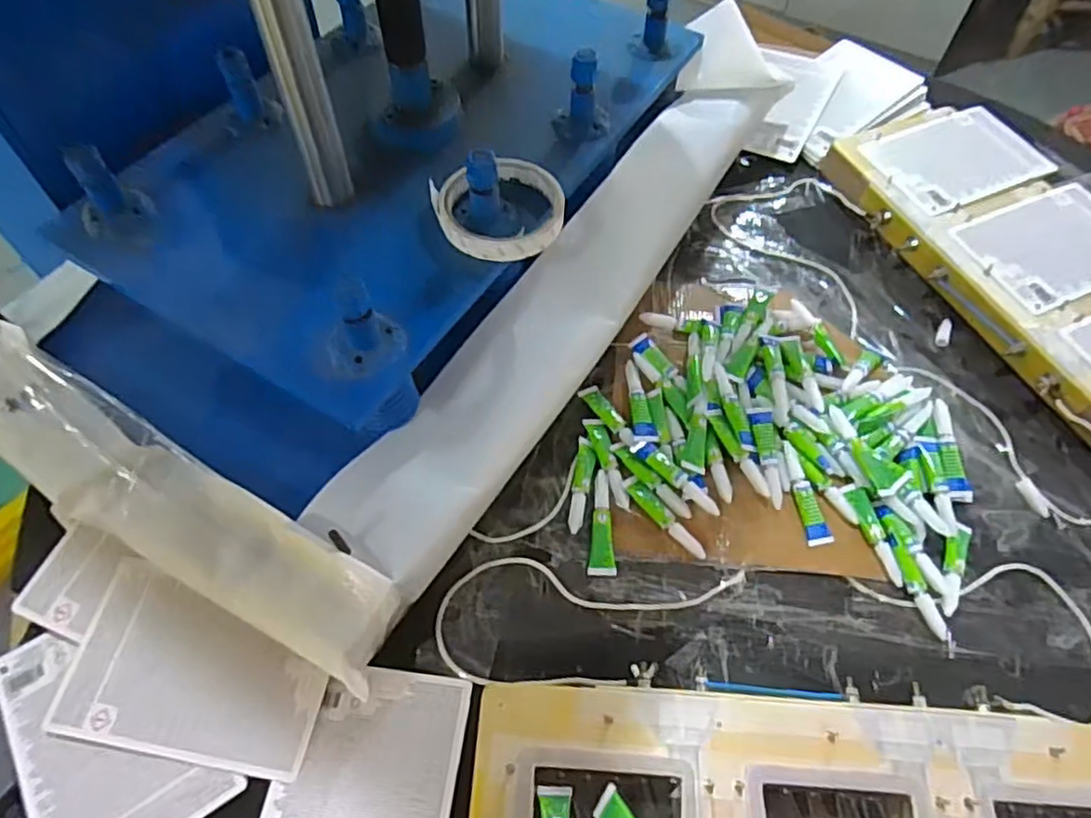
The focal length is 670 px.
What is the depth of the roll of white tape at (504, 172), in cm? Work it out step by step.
Edges: (431, 206), (565, 206)
Physical size ≈ 9.5 cm
Size in pixels = 565 - 431 = 134 px
Depth = focal length · physical size / size in pixels = 670 · 9.5 / 134 = 47.5 cm
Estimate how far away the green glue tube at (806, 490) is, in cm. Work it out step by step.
Edges: (786, 440), (822, 545)
Physical size ≈ 8.6 cm
Size in pixels = √((822 - 786)² + (545 - 440)²) = 111 px
Depth = focal length · physical size / size in pixels = 670 · 8.6 / 111 = 51.9 cm
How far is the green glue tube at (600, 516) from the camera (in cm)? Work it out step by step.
Edges: (602, 470), (601, 576)
Physical size ≈ 8.2 cm
Size in pixels = √((602 - 601)² + (576 - 470)²) = 106 px
Depth = focal length · physical size / size in pixels = 670 · 8.2 / 106 = 51.8 cm
